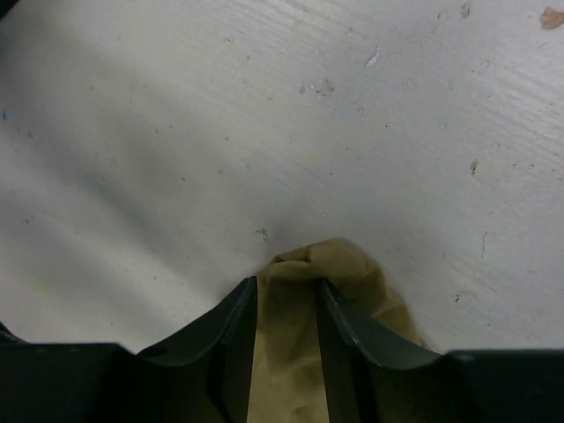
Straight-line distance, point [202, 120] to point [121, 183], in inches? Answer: about 2.4 inches
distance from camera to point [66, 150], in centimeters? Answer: about 17.9 centimeters
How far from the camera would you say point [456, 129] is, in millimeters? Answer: about 118 millimeters
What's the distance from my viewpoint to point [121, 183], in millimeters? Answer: about 175 millimeters
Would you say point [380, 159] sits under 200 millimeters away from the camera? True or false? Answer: true
